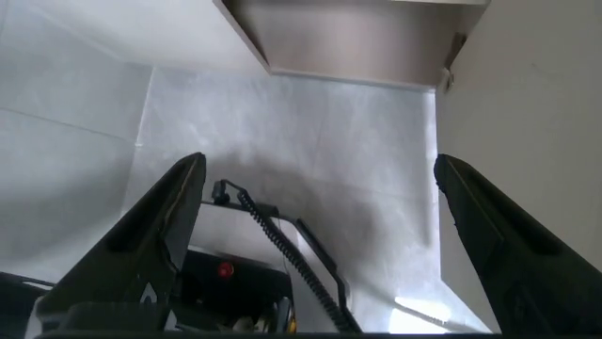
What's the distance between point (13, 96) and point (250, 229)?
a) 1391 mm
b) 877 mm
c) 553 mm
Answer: c
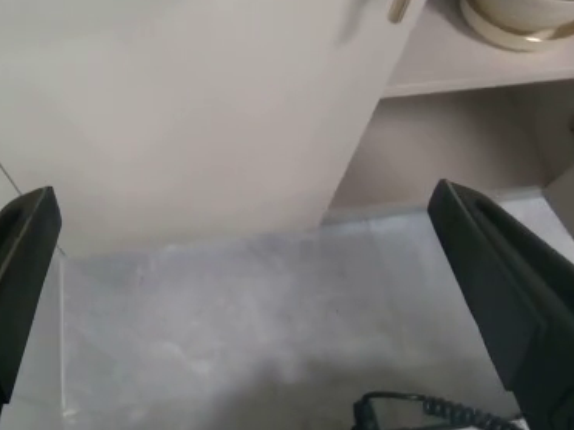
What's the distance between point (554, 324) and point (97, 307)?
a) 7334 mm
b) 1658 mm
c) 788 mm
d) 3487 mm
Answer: c
